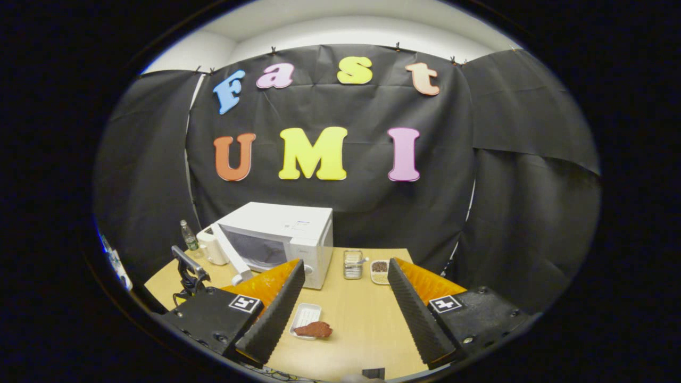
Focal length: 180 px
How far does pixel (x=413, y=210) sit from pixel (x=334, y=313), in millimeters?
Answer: 666
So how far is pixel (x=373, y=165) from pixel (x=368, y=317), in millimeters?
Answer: 718
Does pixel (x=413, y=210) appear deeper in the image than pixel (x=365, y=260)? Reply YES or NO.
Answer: YES
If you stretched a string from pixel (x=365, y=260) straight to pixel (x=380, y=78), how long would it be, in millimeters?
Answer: 987
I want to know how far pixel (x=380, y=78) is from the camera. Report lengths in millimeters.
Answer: 693
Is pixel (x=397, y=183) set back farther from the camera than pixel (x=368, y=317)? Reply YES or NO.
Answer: YES
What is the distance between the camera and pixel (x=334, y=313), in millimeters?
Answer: 392
